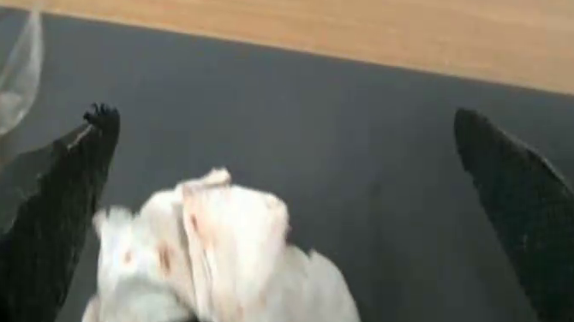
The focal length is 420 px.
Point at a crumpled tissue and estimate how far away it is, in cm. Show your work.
Position in the image: (225, 277)
Opposite edges: (95, 293), (343, 277)
Size in pixels = sqrt((343 - 95)^2 + (293 - 277)^2) = 249 px
Real size ≈ 7.9 cm
Distance from the camera = focal length * real size / size in pixels = 420 * 7.9 / 249 = 13.3 cm
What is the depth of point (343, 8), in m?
0.266
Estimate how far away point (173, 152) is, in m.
0.188
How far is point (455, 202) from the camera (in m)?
0.180
